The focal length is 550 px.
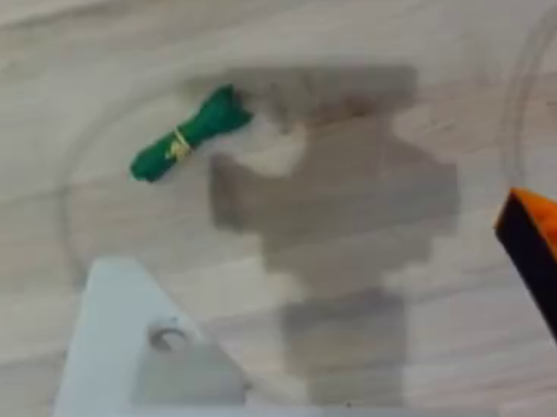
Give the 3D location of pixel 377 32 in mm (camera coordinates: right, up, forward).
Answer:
(78, 141, 451)

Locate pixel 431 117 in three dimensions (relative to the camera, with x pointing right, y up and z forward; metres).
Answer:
(0.121, 0.072, 0.451)

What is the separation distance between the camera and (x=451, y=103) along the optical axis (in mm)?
451

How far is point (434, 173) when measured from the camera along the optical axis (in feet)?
1.479

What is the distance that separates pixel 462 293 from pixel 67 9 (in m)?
0.399

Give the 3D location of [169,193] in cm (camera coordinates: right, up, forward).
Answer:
(-9.1, 1.3, 45.3)

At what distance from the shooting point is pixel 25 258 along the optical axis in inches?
17.85

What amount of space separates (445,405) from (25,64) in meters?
0.446

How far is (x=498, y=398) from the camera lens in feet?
1.482

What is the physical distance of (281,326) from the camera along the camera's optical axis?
451mm

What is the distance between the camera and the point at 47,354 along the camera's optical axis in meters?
0.450

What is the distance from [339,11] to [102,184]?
24.0 centimetres

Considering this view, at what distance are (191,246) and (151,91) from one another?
0.436ft

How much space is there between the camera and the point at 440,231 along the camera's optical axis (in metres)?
0.451

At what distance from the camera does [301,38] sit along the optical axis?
0.452 meters

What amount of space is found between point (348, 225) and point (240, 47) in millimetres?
169

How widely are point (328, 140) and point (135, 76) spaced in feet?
0.551

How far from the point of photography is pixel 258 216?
1.483 feet
